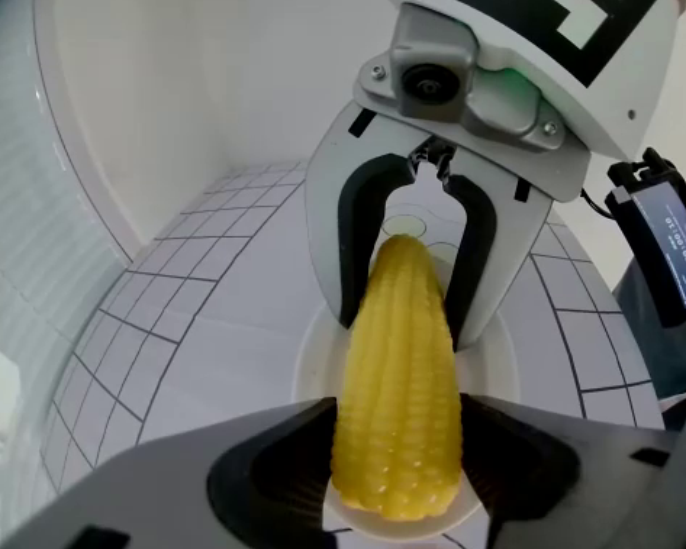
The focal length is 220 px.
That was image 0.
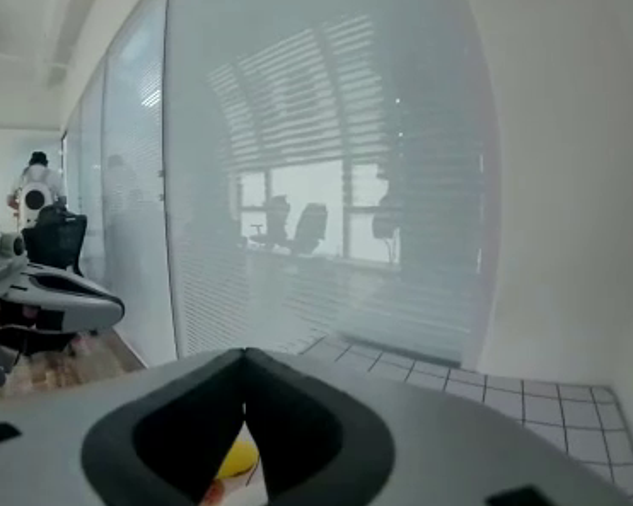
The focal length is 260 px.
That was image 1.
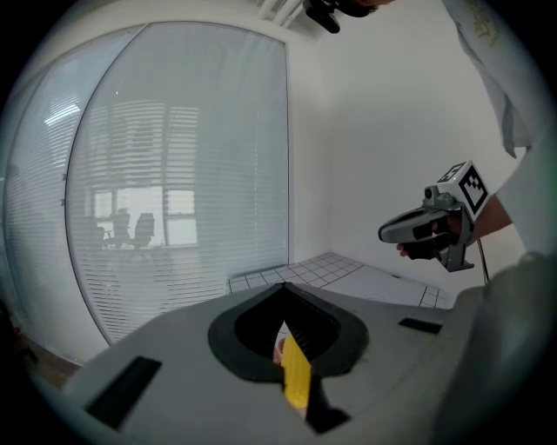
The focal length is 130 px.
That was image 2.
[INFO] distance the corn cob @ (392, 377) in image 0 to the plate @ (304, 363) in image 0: 0.065 m
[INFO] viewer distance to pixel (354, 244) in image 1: 0.570 m
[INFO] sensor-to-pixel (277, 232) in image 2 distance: 0.610 m
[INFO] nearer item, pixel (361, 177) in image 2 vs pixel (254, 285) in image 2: pixel (254, 285) in image 2
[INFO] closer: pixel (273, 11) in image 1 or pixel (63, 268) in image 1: pixel (273, 11) in image 1
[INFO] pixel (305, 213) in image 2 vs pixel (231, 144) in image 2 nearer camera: pixel (231, 144) in image 2
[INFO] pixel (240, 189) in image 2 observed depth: 0.520 m
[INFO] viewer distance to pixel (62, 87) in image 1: 2.322 m
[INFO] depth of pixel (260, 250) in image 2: 0.580 m
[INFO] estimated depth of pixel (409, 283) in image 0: 0.118 m
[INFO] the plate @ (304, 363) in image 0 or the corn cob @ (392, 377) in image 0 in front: the corn cob
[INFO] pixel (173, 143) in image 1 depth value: 0.855 m
